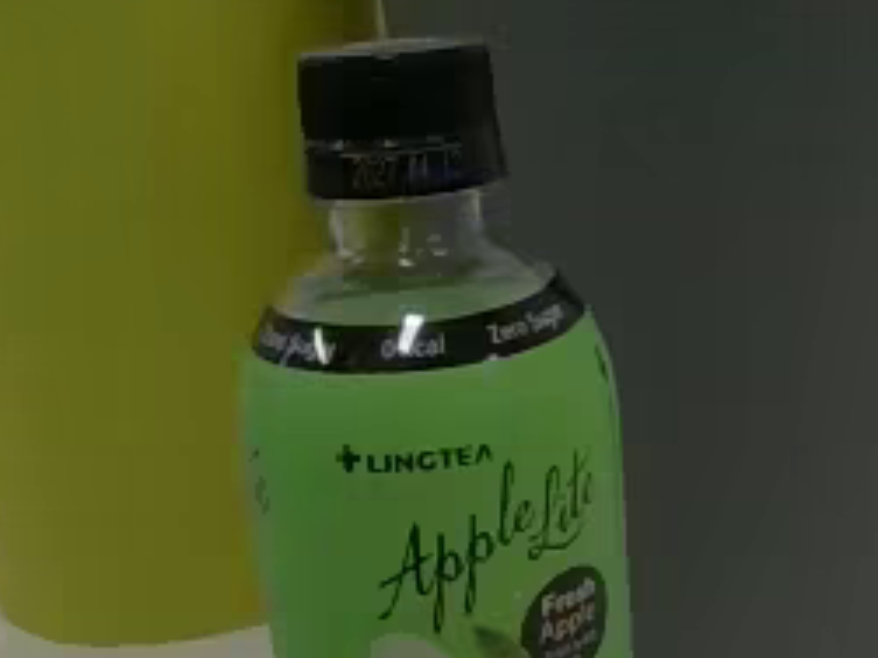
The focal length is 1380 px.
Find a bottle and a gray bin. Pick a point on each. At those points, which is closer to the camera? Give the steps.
Bottle: pixel (432, 456), depth: about 20.3 cm
Gray bin: pixel (788, 190), depth: about 34.4 cm
Comparison: 20.3 < 34.4
Closer: bottle
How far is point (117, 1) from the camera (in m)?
0.384
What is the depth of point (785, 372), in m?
0.368
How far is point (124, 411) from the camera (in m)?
0.440
